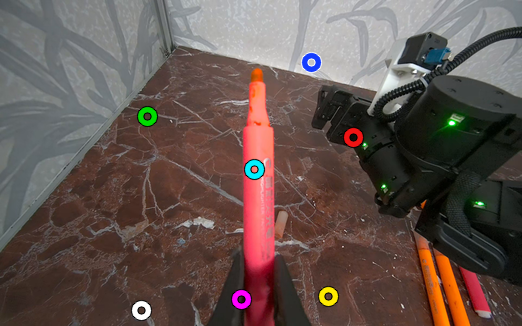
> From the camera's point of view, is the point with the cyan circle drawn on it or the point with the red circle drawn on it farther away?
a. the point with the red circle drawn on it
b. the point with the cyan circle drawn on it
a
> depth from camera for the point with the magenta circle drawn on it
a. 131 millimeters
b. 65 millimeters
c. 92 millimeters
b
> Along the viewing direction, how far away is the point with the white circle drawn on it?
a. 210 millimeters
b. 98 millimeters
a
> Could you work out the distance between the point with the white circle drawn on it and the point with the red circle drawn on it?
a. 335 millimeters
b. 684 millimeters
a
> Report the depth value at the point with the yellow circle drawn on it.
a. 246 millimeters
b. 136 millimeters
a
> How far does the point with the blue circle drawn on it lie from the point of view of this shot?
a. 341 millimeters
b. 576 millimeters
b
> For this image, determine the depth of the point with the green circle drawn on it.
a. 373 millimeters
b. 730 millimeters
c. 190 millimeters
a
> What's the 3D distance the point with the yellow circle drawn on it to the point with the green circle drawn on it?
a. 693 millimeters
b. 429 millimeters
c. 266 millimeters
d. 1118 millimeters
b
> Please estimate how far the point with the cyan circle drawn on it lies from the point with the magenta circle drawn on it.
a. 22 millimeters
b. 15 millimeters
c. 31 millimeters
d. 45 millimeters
d
